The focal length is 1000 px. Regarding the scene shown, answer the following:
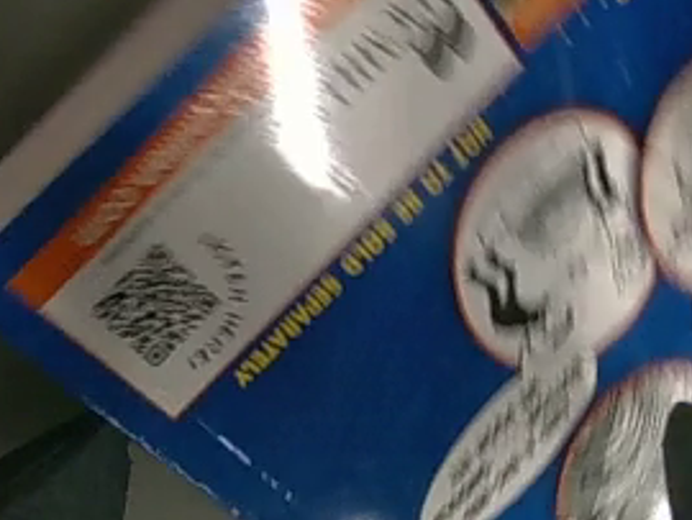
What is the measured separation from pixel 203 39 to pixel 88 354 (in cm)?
4.0

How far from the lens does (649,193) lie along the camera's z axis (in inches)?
5.68

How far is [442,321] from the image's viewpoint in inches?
5.50

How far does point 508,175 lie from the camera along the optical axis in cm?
13.6

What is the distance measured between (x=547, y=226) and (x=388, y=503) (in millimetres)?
46

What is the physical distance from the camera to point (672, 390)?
0.159 metres

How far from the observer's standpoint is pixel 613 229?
0.145m

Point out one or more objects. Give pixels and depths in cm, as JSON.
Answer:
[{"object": "blue book", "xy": [577, 226], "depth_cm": 14.2}]

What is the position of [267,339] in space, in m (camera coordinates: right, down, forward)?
(-0.010, 0.010, 0.130)

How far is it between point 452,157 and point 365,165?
1.2 centimetres

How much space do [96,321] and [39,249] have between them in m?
0.011

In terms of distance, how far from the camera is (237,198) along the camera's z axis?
12.3 cm

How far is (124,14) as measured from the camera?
137 millimetres

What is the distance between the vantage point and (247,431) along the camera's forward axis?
0.133 meters

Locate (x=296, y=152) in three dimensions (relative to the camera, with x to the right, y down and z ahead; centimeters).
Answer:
(-0.6, -1.3, 12.4)

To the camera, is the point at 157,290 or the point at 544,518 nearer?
the point at 157,290

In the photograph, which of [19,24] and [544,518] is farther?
[544,518]
